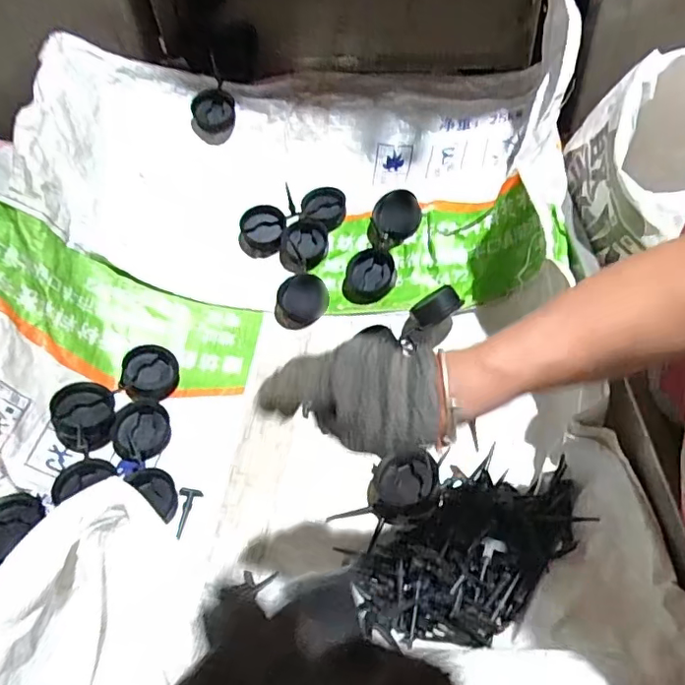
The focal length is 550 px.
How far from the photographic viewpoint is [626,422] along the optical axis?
54.2 cm

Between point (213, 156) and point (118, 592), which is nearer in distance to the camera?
point (118, 592)

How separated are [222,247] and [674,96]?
26.45 inches

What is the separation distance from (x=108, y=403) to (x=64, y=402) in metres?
0.054

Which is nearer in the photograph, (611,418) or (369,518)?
(611,418)

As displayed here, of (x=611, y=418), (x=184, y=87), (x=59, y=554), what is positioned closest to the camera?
(x=59, y=554)

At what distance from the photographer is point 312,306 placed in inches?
32.49

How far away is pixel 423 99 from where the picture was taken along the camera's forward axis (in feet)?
3.081

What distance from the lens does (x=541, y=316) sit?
1.136 feet

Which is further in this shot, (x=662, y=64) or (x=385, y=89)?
(x=385, y=89)

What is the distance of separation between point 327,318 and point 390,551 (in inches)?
14.10

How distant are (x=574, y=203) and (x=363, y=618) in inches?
22.64

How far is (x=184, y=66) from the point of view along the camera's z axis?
920 millimetres

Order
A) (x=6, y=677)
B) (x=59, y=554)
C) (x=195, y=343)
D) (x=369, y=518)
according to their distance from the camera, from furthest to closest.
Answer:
(x=195, y=343), (x=369, y=518), (x=59, y=554), (x=6, y=677)

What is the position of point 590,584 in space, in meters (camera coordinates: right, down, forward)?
(0.224, 0.219, 0.500)

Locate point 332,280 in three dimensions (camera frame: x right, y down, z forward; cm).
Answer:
(-1.6, -9.7, 85.7)

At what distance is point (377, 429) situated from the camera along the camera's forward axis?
34.7 centimetres

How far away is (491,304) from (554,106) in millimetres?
266

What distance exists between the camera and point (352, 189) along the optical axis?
3.043 feet

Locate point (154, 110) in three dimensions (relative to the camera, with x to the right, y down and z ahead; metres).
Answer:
(-0.308, -0.379, 0.902)

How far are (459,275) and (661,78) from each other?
358 millimetres

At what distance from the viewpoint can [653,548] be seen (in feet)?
1.518

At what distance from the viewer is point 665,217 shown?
0.619 m
